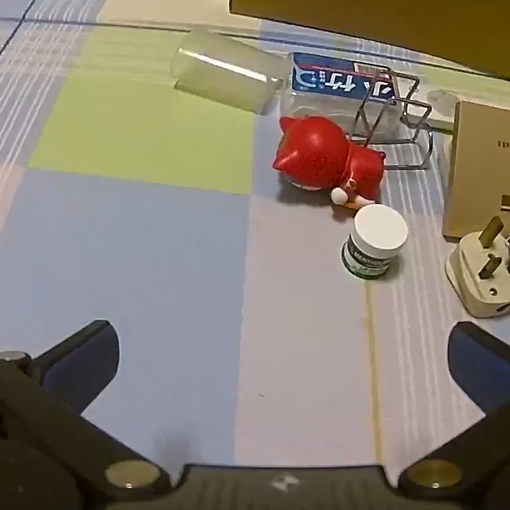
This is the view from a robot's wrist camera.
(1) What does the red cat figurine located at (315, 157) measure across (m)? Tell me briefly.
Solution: The red cat figurine located at (315, 157) is roughly 0.041 m across.
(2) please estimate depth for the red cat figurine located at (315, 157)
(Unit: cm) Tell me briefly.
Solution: The depth of the red cat figurine located at (315, 157) is 29.6 cm.
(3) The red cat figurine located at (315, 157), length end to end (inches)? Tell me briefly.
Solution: The estimate for the length of the red cat figurine located at (315, 157) is 2.5 in.
